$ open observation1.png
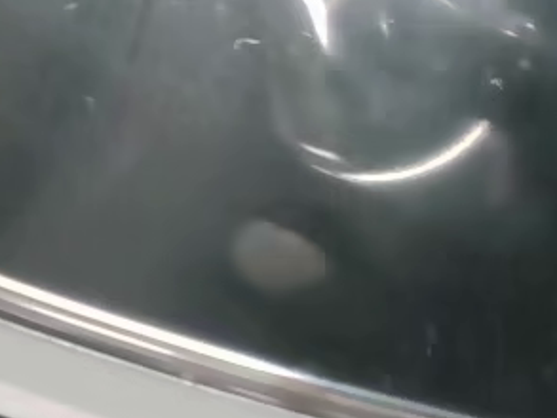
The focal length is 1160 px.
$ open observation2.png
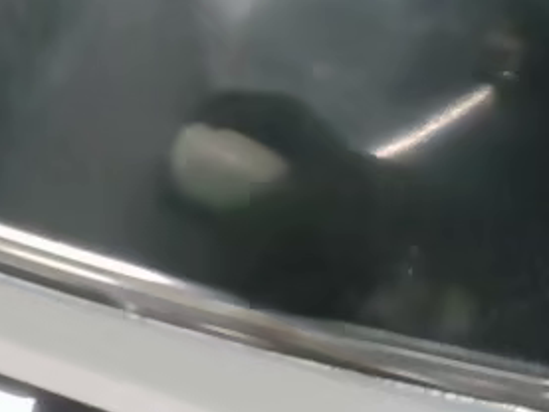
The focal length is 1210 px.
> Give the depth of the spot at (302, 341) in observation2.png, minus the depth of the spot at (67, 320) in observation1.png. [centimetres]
-2.6
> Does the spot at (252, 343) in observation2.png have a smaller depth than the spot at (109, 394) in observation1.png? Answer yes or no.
Yes
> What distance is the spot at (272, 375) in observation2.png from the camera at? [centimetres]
16.0
